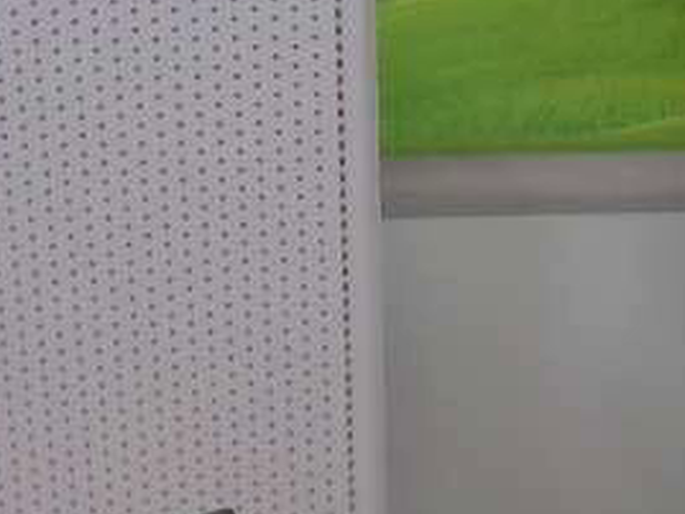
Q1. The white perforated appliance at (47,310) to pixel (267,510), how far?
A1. About 26.8cm.

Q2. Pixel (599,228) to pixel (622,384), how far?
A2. About 22.9cm.

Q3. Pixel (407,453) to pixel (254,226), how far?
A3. About 66.1cm.

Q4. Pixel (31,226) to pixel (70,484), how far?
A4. About 24.0cm.

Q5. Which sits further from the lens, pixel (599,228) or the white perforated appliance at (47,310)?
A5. Pixel (599,228).

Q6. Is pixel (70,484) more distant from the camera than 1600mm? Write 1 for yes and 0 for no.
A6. 0

